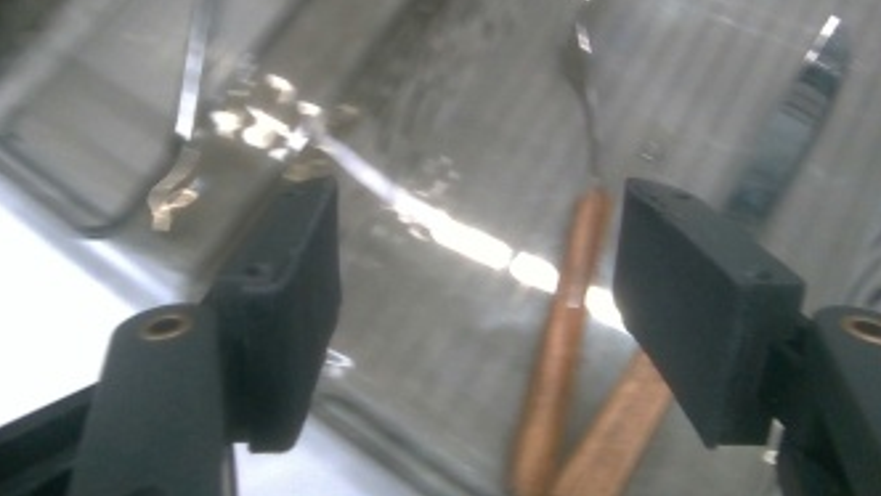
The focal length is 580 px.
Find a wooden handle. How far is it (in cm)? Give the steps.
Location: (601, 465)
Edges: (596, 423), (642, 449)
Size in pixels = √((642 - 596)² + (449 - 423)²) = 53 px
Actual size ≈ 1.6 cm
Depth = focal length · actual size / size in pixels = 580 · 1.6 / 53 = 17.5 cm
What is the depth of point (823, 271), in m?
0.19
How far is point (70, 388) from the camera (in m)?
0.21
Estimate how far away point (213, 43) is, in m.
0.26
